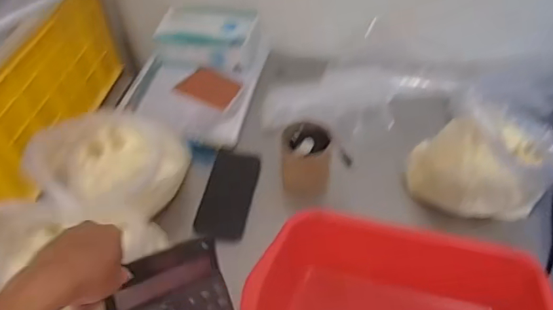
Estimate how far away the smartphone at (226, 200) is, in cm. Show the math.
Opposite edges: (239, 153), (215, 238)
Actual size parallel to the image plane ≈ 14.7 cm
Size in the image = √((239 − 215)² + (238 − 153)²) = 88 px
Focal length ≈ 490 px
Distance = focal length × actual size / size in the image = 490 × 14.7 / 88 = 81.9 cm
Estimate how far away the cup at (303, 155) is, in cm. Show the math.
Opposite edges: (305, 122), (305, 197)
Actual size parallel to the image plane ≈ 12.2 cm
Size in the image = 197 − 122 = 75 px
Distance = focal length × actual size / size in the image = 490 × 12.2 / 75 = 79.7 cm
